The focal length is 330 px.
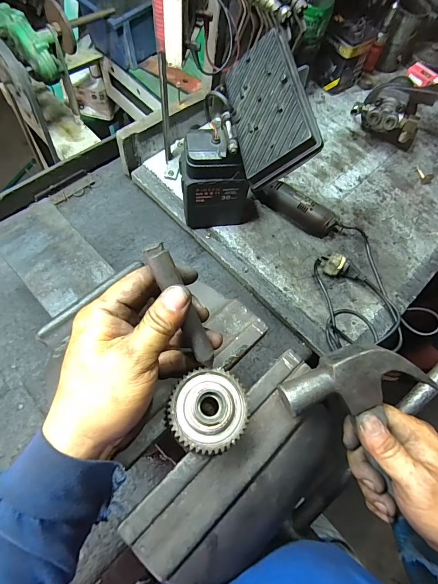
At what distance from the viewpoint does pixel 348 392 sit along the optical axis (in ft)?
0.88

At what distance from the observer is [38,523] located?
7.75 inches

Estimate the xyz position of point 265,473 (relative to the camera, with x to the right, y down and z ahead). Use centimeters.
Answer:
(3.9, 14.9, 27.1)

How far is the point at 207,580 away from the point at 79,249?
0.40 m

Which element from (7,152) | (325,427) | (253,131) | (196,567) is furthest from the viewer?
(7,152)

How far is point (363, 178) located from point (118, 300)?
0.69 m

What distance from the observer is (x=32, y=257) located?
1.482 ft

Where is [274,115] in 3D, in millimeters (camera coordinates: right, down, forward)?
(71, -226, 422)

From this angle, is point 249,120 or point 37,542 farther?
point 249,120

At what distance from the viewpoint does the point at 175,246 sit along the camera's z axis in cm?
65.7

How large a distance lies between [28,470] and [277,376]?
0.20 m

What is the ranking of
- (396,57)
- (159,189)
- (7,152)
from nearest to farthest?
(159,189) → (396,57) → (7,152)

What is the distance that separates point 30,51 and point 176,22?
0.43 metres

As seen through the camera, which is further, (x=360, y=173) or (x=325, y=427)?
(x=360, y=173)

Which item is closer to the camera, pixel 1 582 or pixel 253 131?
pixel 1 582

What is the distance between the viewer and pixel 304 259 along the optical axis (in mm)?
636

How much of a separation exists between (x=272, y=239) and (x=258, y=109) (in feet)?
0.83

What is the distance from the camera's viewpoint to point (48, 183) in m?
0.64

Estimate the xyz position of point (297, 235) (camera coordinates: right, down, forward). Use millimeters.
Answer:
(158, -113, 658)

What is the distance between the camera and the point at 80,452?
204mm

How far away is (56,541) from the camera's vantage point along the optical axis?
205mm

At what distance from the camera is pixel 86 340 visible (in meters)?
0.22

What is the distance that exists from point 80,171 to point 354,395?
663 millimetres
